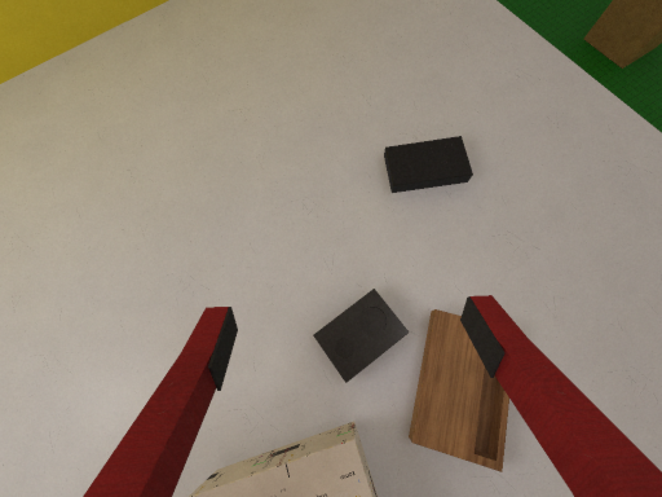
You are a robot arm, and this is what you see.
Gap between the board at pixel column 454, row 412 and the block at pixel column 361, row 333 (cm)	2 cm
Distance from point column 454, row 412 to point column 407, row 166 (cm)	28 cm
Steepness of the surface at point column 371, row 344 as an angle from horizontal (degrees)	0 degrees
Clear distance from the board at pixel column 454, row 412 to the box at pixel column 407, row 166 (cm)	16 cm
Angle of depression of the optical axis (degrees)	72 degrees
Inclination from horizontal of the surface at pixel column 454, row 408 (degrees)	0 degrees
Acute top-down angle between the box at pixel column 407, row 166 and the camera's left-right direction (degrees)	7 degrees
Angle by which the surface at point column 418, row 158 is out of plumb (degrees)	90 degrees
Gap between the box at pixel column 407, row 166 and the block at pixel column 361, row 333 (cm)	13 cm
